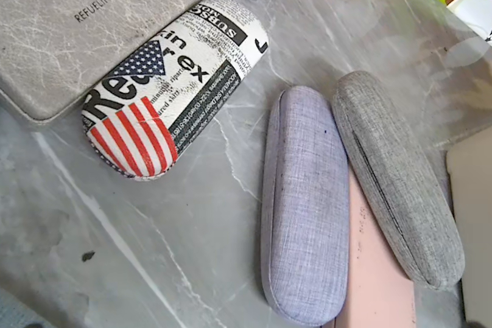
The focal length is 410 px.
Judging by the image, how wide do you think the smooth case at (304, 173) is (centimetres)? 6.3
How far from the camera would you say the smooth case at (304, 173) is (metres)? 0.280
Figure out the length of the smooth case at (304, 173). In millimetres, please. 156
